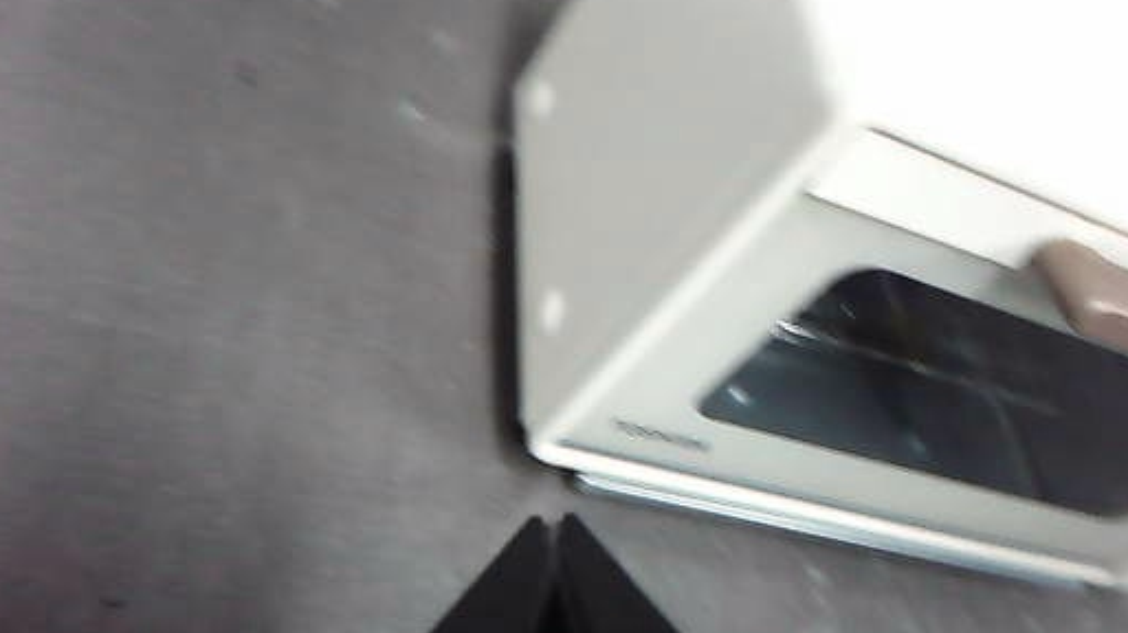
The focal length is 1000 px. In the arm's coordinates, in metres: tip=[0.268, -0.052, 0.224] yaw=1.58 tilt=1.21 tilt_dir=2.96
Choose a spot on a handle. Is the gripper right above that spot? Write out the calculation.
Handle: at (1118, 306)
Spot straight below the gripper: below the image
Gap right in the image ≈ 0.165 m
Gap up in the image ≈ 0.119 m
Image right, in the arm's axes = (cos(yaw), sin(yaw)) = (cos(1.58), sin(1.58)) = (-0.009, 1.000)
Image up, in the arm's axes = (-sin(yaw), cos(yaw)) = (-1.000, -0.009)
Move = gap right * image right + gap up * image up = 0.165 * (-0.009, 1.000) + 0.119 * (-1.000, -0.009) = (-0.120, 0.164) m
Target = tip + move = (0.268, -0.052) + (-0.120, 0.164) = (0.148, 0.112) m
Distance to move = sqrt((-0.120)^2 + 0.164^2) = 0.203 m
Lined up (within 0.02 m)? 0.203 >= 0.02, so no
